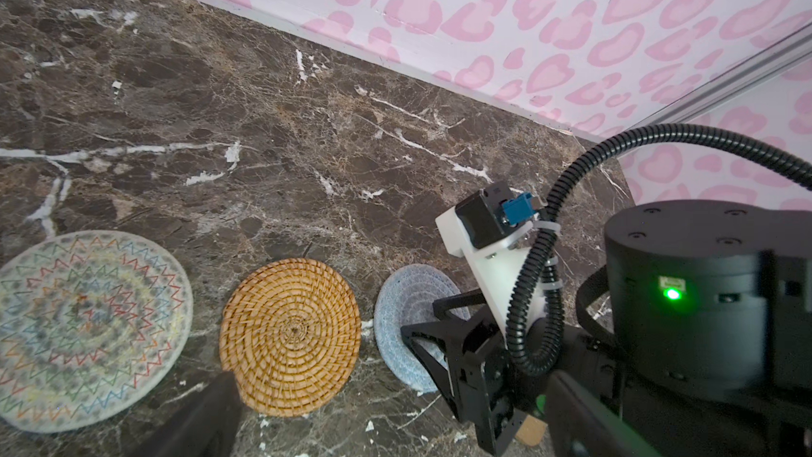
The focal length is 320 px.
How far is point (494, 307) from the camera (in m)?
0.20
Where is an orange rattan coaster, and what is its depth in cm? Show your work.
Position in the image: (291, 315)
Edge pixels: (219, 337), (360, 337)
Size in pixels = 360 - 219 = 141 px
Actual size ≈ 10.4 cm
Depth = focal length · actual size / size in pixels = 320 · 10.4 / 141 = 23.6 cm
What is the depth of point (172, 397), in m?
0.20
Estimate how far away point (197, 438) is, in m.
0.07
